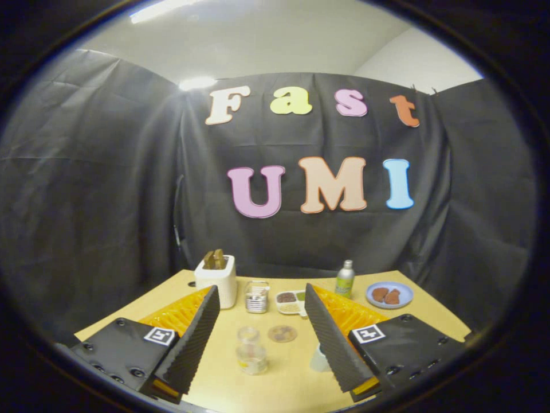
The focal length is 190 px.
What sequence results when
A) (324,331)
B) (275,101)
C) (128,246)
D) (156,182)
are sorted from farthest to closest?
(275,101), (156,182), (128,246), (324,331)

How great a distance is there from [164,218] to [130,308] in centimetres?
55.5

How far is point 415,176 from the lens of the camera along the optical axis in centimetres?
86.6

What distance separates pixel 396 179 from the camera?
887 millimetres

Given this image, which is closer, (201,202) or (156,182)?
(156,182)

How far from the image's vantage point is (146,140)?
0.718m

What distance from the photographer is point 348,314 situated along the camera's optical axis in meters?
0.090

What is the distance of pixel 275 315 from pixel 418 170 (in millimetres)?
1130

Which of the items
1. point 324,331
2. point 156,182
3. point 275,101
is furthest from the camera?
point 275,101

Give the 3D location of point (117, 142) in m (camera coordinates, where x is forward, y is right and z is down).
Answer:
(0.548, -0.670, -0.329)

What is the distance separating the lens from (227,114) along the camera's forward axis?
967 millimetres

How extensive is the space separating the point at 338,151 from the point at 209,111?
2.658 feet

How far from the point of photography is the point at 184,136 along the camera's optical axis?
0.951 metres

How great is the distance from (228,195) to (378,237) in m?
0.842

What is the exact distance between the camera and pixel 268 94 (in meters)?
0.961

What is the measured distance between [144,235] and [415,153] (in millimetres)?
1574

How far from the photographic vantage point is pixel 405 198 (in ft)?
2.868

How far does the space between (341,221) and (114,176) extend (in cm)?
109.2

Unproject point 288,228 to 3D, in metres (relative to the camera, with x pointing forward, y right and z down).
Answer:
(0.946, 0.069, 0.125)

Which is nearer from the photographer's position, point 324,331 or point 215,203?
point 324,331

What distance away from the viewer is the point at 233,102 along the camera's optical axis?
3.172 feet

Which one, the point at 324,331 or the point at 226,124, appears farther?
the point at 226,124

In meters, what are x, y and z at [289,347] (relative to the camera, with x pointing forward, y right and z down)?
(0.349, 0.043, 0.415)
